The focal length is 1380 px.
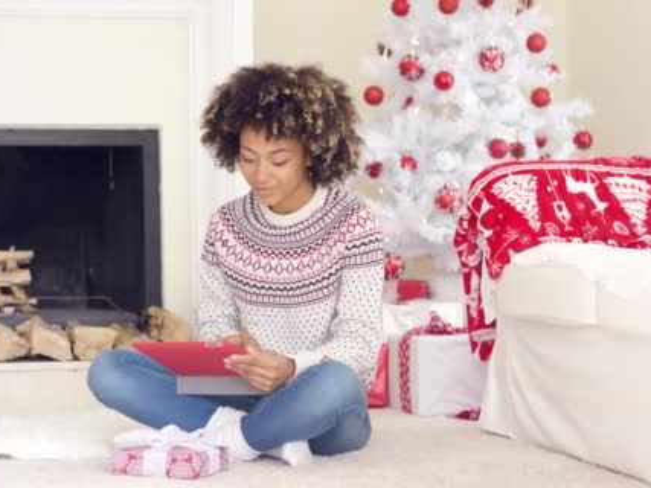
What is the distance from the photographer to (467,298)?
296 centimetres

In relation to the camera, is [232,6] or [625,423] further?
[232,6]

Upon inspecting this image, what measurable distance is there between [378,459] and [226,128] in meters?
0.66

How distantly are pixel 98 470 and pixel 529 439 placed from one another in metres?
0.87

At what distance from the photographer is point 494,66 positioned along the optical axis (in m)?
3.96

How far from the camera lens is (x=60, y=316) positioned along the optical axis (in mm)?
3557

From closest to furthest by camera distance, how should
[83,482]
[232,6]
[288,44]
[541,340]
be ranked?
[83,482] < [541,340] < [232,6] < [288,44]

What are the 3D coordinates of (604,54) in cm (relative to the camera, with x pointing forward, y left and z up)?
(446, -90, 61)

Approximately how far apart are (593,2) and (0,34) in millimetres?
2013

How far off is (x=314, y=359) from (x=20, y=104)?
144cm

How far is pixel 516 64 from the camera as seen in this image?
13.1 feet

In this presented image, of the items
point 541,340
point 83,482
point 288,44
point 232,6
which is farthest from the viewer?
point 288,44

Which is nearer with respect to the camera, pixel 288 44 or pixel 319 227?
pixel 319 227

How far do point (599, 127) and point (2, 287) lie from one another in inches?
78.4

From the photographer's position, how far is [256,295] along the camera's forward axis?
2560 millimetres

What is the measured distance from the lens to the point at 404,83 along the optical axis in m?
4.06

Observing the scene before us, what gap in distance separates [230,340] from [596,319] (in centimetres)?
64

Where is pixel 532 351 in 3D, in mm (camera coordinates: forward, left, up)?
(2743, -411, -213)

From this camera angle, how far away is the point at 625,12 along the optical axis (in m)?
4.32

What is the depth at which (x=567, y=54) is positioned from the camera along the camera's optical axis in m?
4.74

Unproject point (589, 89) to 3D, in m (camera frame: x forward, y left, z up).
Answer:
(4.58, -0.87, 0.51)

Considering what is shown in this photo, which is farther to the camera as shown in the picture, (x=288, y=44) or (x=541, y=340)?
(x=288, y=44)

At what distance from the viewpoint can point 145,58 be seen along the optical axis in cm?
356
